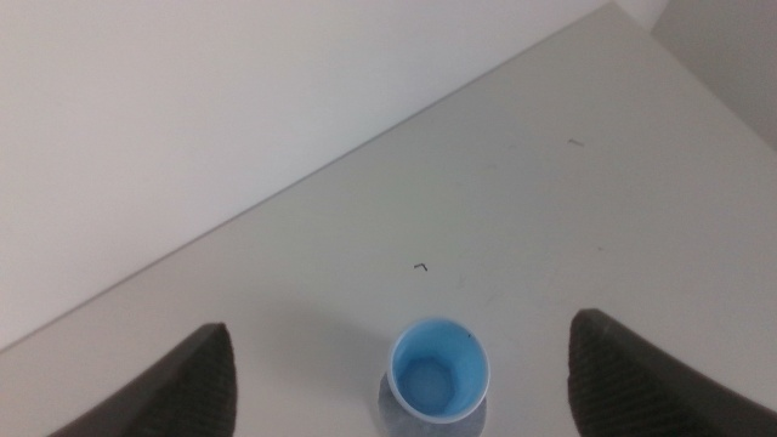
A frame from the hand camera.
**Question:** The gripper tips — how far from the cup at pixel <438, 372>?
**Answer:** Approximately 35.6 centimetres.

